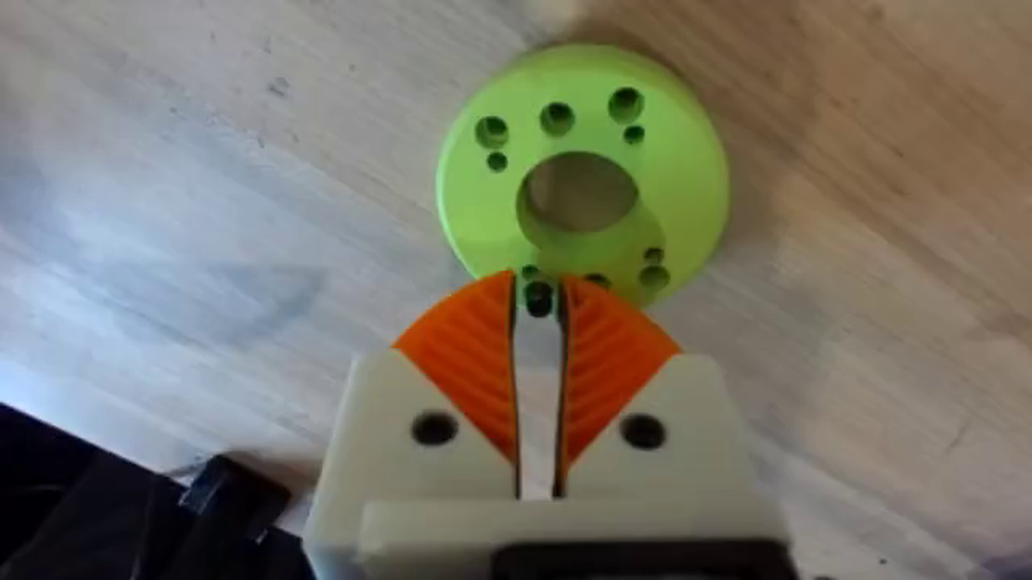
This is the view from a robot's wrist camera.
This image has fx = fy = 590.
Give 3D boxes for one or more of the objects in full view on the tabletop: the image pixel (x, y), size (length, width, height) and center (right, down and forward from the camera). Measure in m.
1. green plastic disc: [620, 107], [0.085, 0.065, 0.038], [0.024, -0.035, 0.174] m

